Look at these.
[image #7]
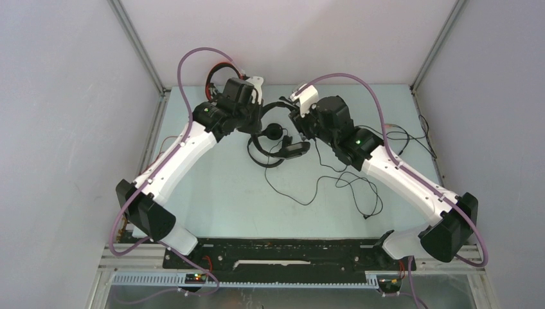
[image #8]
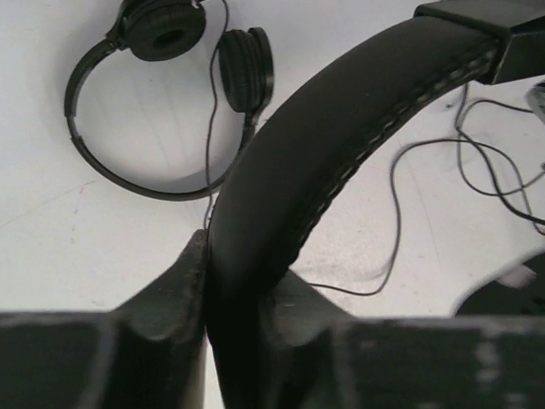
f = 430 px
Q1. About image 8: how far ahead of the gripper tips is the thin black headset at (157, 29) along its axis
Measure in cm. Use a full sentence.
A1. The remaining forward travel before the fingers are even with the thin black headset at (157, 29) is 21.9 centimetres.

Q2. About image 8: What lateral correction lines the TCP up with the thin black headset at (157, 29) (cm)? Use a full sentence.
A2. The arm's lateral step to align the jaws with the thin black headset at (157, 29) is 5.9 centimetres to the left.

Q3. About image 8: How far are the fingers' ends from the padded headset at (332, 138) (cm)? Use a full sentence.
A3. Measured from the fingertips, the padded headset at (332, 138) is 7.6 centimetres away.

